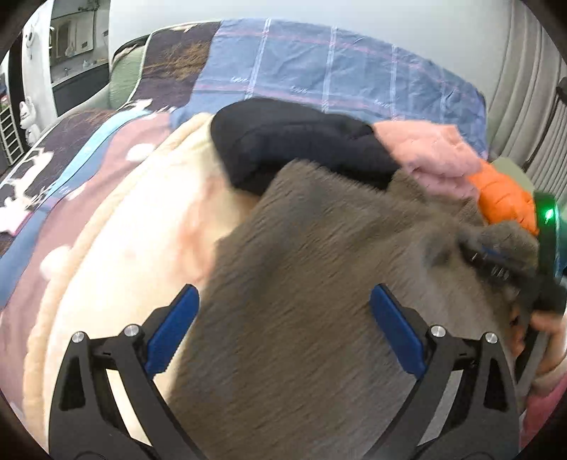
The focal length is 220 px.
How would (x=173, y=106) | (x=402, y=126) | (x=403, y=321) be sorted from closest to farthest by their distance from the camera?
(x=403, y=321)
(x=402, y=126)
(x=173, y=106)

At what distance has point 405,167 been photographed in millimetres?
286

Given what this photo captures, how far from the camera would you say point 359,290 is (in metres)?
0.12

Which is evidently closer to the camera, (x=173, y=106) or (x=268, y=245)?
(x=268, y=245)

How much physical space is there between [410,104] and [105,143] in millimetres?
1157

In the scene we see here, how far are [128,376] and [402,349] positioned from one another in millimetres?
101

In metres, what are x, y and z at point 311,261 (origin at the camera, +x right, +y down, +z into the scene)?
(0.018, 0.024, 0.139)

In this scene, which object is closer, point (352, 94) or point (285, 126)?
point (285, 126)

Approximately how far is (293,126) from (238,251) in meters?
0.17

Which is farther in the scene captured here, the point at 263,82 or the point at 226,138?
the point at 263,82

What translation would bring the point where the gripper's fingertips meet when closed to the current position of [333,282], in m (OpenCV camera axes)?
(0.031, 0.001, -0.003)

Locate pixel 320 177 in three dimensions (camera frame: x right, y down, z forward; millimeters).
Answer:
(33, -41, 187)

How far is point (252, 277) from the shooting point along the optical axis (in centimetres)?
12.5

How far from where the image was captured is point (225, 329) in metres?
0.11

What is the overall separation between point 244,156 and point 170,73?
998mm

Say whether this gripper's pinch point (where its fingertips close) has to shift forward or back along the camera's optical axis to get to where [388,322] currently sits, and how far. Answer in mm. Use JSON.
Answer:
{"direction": "back", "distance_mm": 43}

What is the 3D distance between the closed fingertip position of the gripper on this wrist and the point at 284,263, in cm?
1.2

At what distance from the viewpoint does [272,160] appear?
0.756 feet

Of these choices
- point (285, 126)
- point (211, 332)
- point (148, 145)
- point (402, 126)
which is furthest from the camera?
point (148, 145)

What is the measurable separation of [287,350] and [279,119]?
0.24 meters

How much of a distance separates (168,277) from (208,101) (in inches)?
30.58

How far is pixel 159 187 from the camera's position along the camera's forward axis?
30.5cm

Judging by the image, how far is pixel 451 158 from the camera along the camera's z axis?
0.920 feet

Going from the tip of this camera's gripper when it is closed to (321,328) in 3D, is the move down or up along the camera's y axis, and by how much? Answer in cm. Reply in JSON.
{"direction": "down", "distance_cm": 2.1}

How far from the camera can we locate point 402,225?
0.17 m

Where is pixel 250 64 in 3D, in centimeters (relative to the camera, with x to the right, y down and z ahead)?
(-14.1, -68.0, 73.4)

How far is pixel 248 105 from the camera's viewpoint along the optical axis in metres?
0.30
